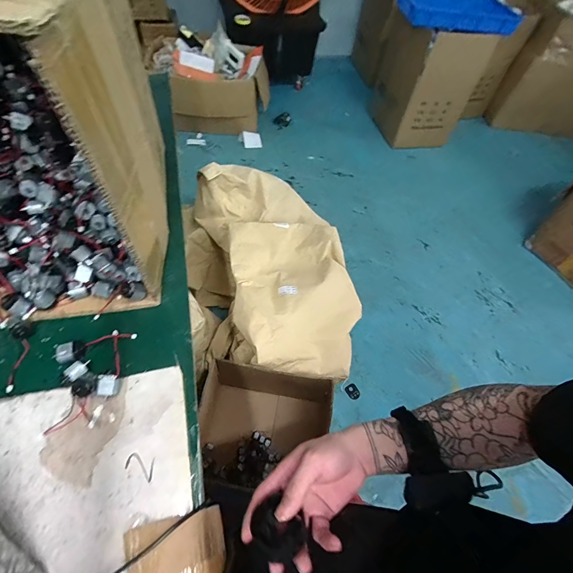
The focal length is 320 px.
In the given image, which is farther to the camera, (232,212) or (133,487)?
(232,212)

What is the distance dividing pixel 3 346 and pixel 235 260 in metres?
0.721

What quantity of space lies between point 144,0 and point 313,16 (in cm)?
97.9

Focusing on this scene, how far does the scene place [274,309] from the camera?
93.0cm

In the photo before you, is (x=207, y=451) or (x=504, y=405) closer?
(x=504, y=405)

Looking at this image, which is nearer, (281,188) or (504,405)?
(504,405)

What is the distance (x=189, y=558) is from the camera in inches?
10.36

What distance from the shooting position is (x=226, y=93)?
1.706 meters

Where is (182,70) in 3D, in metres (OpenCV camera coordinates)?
(-0.535, -1.112, 1.650)

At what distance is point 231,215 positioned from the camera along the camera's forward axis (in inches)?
49.74

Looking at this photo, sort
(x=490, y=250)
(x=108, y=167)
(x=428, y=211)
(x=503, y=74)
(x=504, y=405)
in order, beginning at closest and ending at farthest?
(x=108, y=167) < (x=504, y=405) < (x=490, y=250) < (x=428, y=211) < (x=503, y=74)

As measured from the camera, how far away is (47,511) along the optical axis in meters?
0.271

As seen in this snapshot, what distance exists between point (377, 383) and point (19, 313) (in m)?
1.036

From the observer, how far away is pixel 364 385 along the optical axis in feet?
3.678

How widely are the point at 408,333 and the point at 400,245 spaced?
1.536 feet

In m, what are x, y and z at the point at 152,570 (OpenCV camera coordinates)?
(-0.108, 0.228, 0.258)

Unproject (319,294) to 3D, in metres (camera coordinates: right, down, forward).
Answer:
(0.111, 0.027, 1.067)

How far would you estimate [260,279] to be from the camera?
3.349 feet

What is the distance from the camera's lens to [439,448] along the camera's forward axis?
362 millimetres

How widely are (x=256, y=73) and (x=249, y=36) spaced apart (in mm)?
517

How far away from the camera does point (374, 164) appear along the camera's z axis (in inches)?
71.59

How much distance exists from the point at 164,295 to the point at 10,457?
203 mm

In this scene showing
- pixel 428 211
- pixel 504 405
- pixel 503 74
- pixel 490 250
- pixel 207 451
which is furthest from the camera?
pixel 503 74
